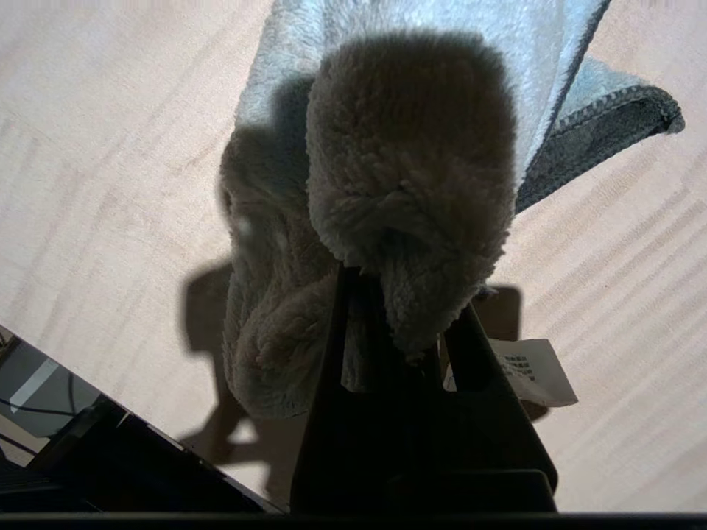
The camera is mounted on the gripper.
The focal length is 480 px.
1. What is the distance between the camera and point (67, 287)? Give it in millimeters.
around 188 millimeters
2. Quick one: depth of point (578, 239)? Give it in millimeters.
around 181 millimeters
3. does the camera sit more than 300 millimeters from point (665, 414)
no
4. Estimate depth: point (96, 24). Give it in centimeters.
around 17 centimeters
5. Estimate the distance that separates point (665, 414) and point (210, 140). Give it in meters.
around 0.22 meters
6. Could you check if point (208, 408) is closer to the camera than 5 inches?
no
